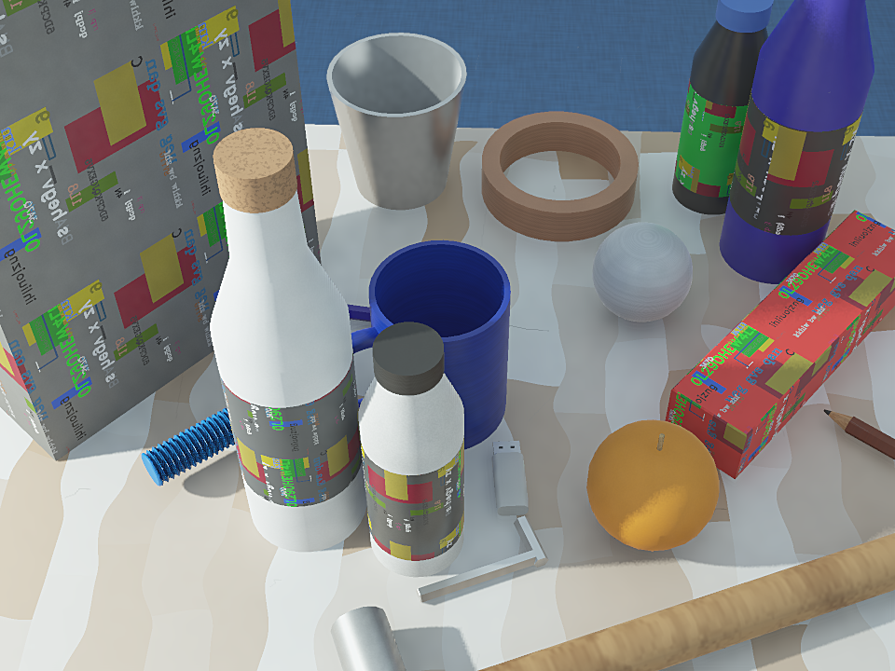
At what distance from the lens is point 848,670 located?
57.7 centimetres

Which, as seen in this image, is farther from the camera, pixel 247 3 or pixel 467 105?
pixel 467 105

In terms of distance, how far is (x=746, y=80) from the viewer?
710 mm

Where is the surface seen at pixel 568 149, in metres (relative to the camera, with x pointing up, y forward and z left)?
(0.123, 0.825, -0.080)

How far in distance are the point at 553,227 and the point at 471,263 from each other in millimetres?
130

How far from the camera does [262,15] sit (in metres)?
0.601

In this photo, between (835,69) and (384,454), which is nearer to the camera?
(384,454)

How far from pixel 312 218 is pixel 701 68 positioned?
0.240 metres

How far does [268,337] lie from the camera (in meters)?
0.511

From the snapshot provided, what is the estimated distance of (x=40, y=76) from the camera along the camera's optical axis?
0.524 metres

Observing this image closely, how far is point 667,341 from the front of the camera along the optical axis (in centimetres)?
71.4

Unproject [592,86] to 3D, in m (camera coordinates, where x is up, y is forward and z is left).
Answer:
(0.392, 1.963, -0.228)

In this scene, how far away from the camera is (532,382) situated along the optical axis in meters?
0.694

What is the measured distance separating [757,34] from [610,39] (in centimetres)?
138.7

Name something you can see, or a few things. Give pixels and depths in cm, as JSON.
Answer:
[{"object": "box", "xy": [788, 344], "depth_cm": 66.1}, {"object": "cup", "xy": [398, 143], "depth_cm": 73.8}]

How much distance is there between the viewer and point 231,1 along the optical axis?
0.581 metres

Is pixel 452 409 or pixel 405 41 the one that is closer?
pixel 452 409

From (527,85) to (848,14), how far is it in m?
1.367
